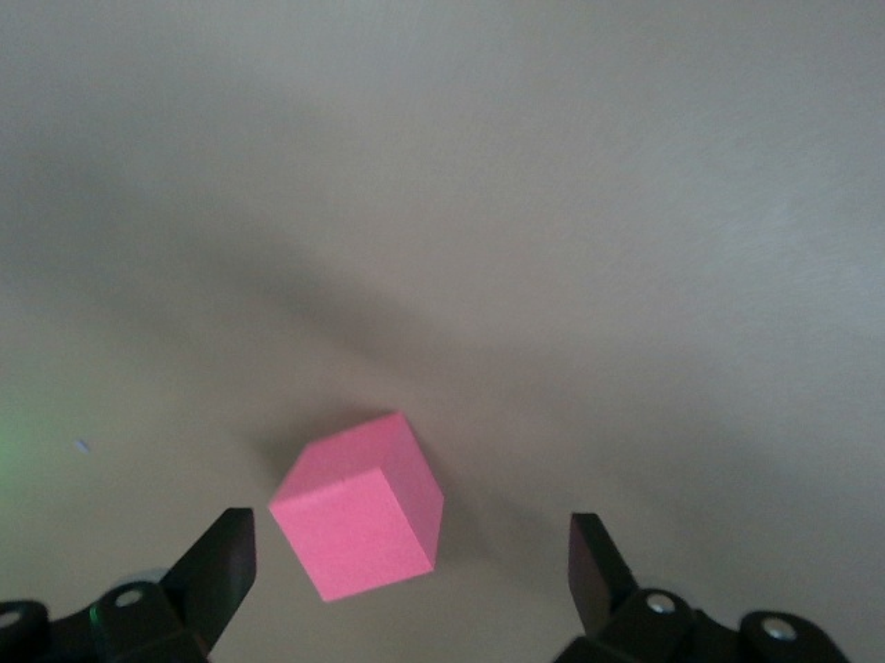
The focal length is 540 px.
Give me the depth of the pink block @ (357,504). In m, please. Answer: Its depth is about 0.240 metres.
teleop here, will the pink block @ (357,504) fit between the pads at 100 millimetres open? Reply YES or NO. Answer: YES
